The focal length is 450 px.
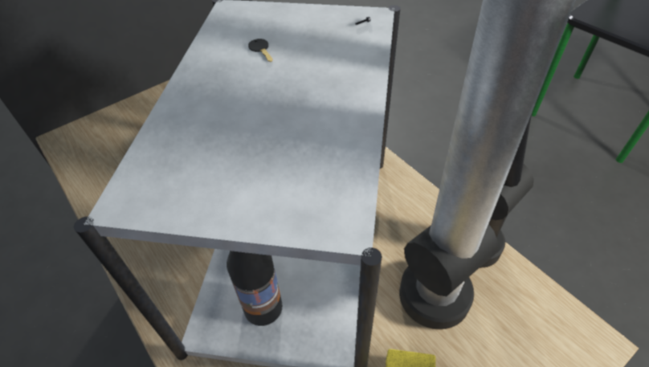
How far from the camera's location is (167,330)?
59.1 cm

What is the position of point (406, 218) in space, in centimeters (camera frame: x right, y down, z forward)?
(15.0, 6.3, 81.7)

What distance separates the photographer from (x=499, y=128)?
40.2 cm

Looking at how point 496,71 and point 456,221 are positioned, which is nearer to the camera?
point 496,71

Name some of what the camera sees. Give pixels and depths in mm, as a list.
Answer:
- key (259, 47): 585 mm
- bottle (255, 286): 581 mm

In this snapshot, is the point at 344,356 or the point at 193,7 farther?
the point at 193,7

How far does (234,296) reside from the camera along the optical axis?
707mm

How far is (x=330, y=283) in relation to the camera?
718 millimetres

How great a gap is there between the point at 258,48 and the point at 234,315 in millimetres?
394

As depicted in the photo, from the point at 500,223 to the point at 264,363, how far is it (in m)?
0.404

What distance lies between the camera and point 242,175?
17.56 inches

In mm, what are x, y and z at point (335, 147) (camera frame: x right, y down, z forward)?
(11, -38, 468)

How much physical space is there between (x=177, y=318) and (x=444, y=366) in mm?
411

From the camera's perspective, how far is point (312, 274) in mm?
729

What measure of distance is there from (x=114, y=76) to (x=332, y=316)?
0.735 meters

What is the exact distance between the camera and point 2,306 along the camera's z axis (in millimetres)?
1435

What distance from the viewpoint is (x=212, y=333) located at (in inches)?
26.37
